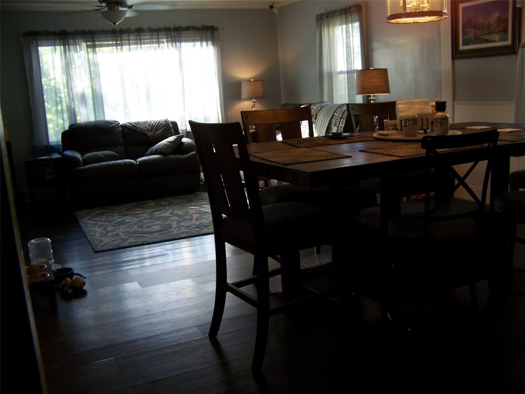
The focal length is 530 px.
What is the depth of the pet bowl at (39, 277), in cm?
316.7
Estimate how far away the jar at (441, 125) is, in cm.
280.7
